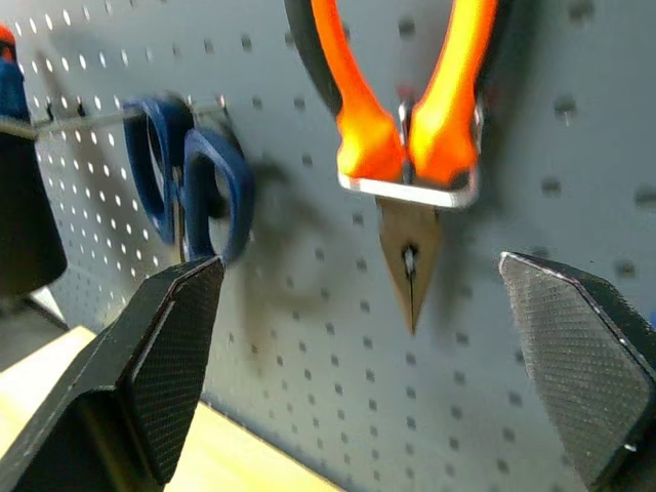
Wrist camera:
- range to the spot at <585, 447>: 7.1 cm
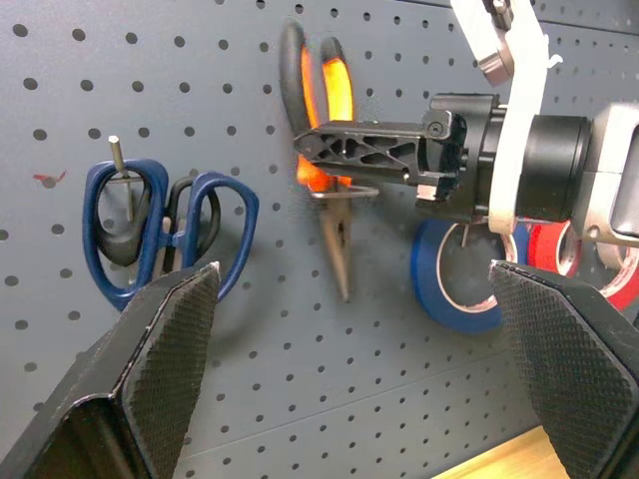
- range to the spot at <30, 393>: 23.0 cm
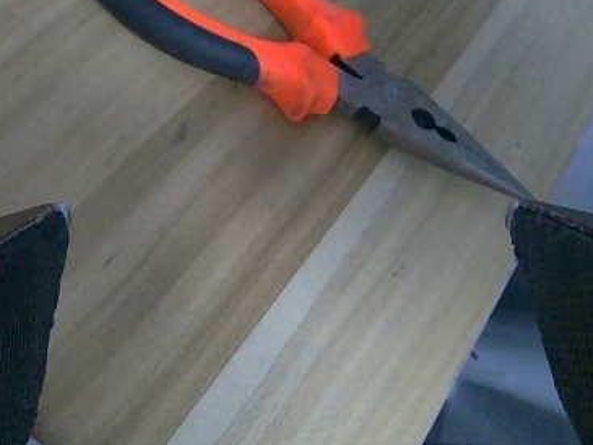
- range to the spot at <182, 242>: 18.3 cm
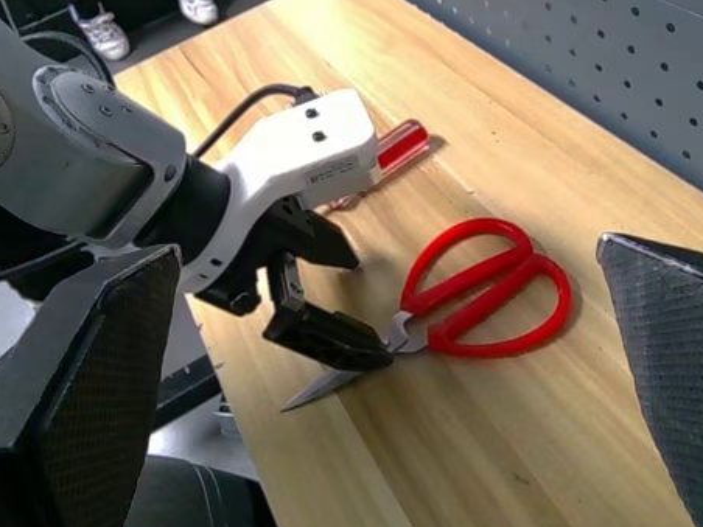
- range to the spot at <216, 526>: 39.5 cm
